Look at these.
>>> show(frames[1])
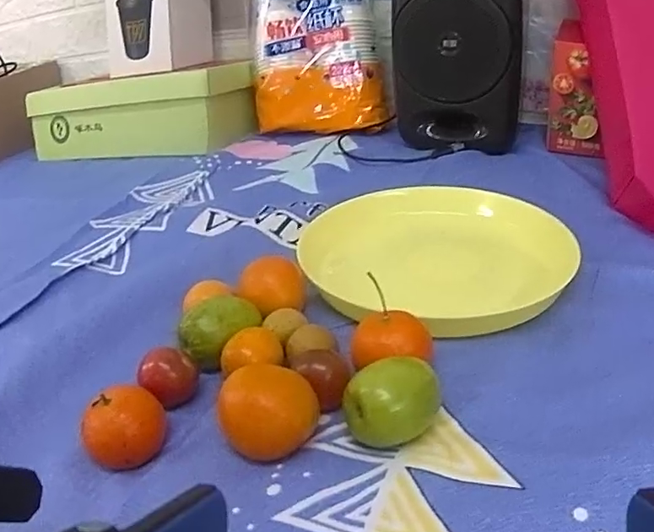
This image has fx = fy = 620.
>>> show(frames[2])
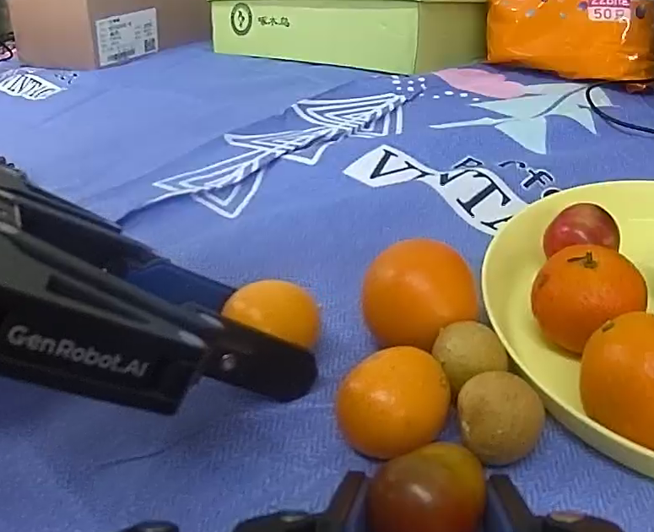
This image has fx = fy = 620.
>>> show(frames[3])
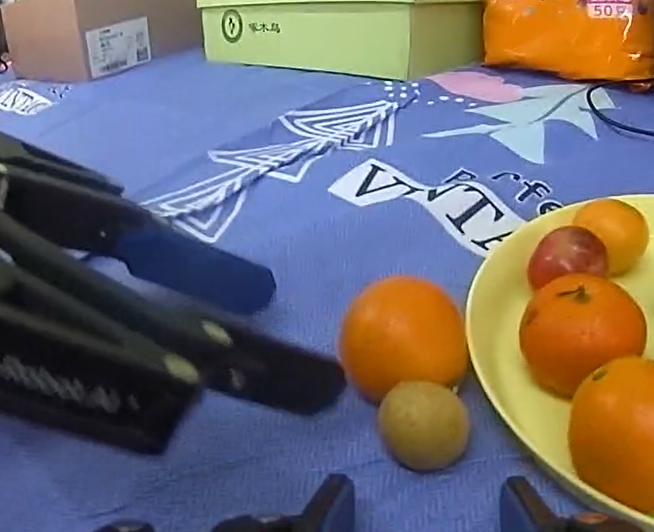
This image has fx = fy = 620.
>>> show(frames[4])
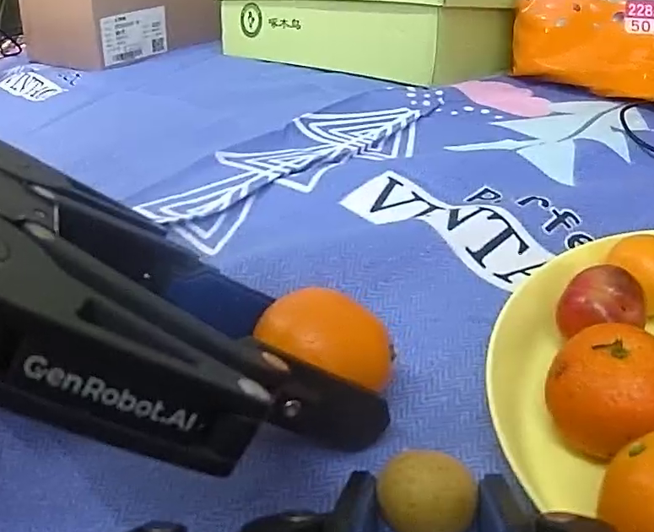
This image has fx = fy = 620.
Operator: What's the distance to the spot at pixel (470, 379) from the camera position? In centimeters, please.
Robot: 20.5
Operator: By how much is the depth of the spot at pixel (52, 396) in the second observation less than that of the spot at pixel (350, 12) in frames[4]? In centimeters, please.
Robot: 28.3
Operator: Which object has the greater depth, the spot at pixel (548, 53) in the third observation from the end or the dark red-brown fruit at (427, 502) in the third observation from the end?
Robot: spot at pixel (548, 53) in the third observation from the end
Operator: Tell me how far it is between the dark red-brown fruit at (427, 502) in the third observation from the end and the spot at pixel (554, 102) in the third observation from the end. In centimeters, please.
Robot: 39.1
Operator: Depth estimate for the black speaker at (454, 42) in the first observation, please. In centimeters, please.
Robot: 58.5
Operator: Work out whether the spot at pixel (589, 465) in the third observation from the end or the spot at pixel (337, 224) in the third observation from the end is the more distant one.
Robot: spot at pixel (337, 224) in the third observation from the end
